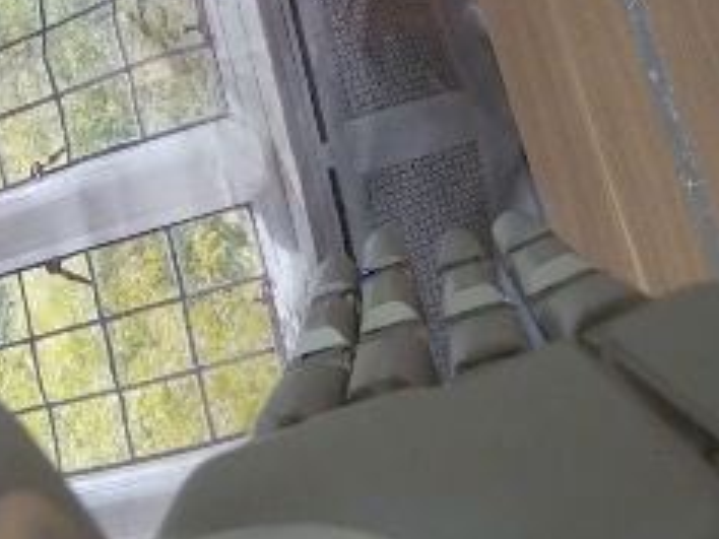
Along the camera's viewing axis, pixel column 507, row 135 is 56.8 cm out.
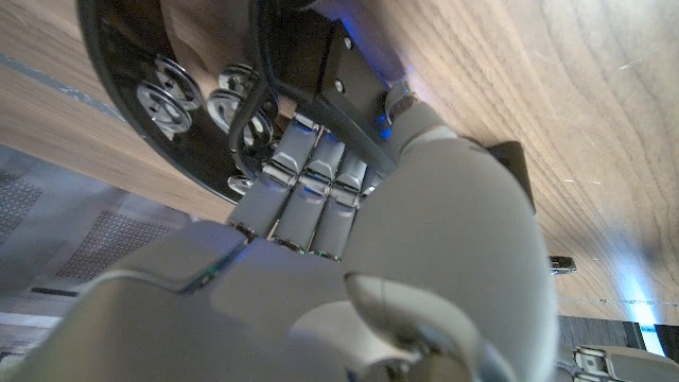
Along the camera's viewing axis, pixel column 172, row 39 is 13.7 cm out.
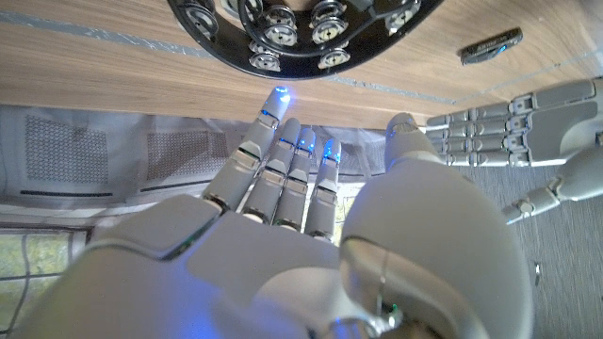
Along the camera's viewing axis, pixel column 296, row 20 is 21.9 cm out.
